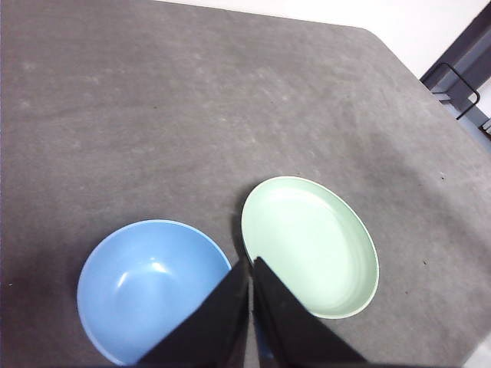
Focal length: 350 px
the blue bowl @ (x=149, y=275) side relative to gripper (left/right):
Left
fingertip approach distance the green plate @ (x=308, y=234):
31.7 centimeters
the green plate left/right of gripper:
Right
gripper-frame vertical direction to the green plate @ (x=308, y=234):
Down
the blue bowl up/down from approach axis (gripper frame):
14.0 centimeters down
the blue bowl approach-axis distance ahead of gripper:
19.4 centimeters
